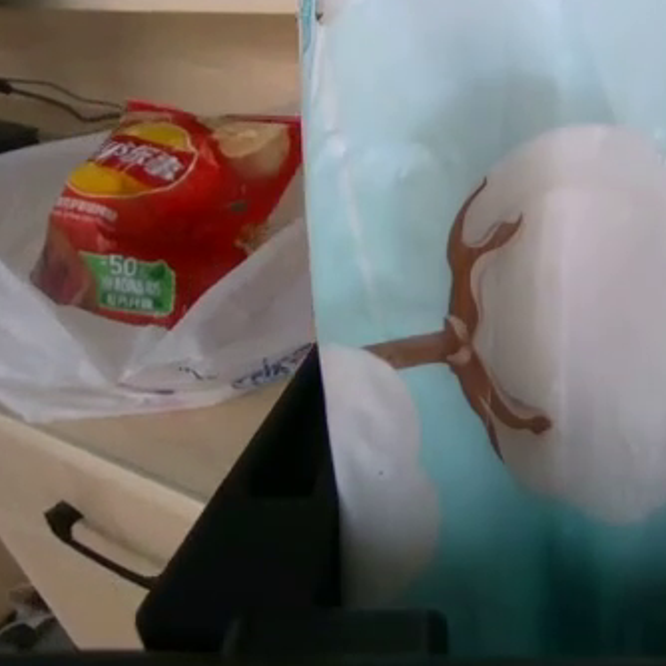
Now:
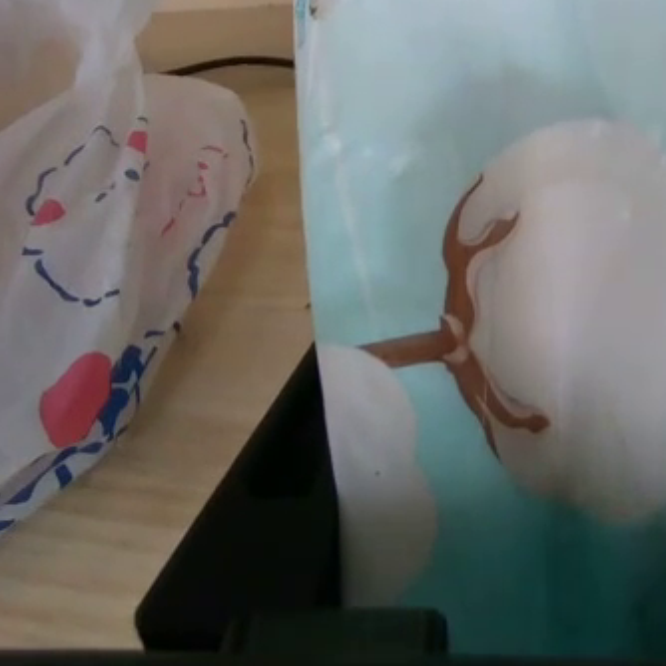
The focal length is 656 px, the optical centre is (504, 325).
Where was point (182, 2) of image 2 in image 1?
hidden
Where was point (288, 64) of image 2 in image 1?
hidden
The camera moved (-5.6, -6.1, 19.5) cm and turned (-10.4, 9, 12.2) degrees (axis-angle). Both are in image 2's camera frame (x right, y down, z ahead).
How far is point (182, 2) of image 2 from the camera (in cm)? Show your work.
In image 1: hidden, so can't triangulate
Depth by eye ≈ 47.9 cm
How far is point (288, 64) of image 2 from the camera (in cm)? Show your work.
In image 1: hidden, so can't triangulate
Depth by eye ≈ 40.0 cm
